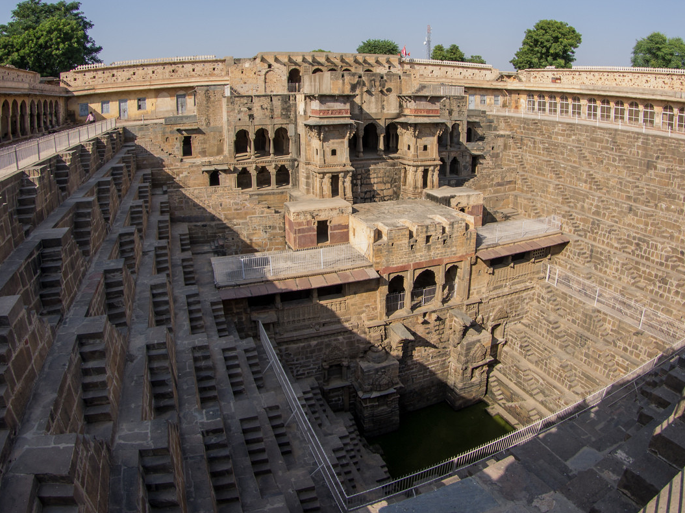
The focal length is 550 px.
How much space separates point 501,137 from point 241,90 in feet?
45.4

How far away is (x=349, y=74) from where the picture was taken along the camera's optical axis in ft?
76.0

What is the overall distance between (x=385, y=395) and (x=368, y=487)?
396 centimetres

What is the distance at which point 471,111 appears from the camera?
28230 mm

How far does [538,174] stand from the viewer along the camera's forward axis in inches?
969

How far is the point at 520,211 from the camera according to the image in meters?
24.7

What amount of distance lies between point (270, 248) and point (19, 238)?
1186 centimetres

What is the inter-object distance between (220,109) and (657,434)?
2086 cm

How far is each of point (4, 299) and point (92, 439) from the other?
211 cm

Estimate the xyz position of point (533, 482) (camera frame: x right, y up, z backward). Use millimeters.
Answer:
(3361, -3979, -9452)

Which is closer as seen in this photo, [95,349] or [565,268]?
[95,349]

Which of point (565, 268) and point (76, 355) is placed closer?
point (76, 355)

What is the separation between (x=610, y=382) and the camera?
1706 cm

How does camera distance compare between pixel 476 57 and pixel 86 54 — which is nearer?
pixel 86 54

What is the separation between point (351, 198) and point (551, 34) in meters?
34.5

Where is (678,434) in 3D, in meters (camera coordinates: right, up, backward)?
(4.75, -2.52, -7.51)

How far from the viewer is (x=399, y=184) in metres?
24.2

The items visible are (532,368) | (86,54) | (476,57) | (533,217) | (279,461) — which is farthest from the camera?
(476,57)

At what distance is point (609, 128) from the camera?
22343 mm

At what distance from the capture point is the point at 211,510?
8.27 m

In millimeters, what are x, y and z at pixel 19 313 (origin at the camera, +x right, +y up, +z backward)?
(-4043, -718, -7109)

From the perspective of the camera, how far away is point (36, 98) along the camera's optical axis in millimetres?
28159

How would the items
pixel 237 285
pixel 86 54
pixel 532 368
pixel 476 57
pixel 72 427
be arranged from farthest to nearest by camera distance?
pixel 476 57, pixel 86 54, pixel 532 368, pixel 237 285, pixel 72 427
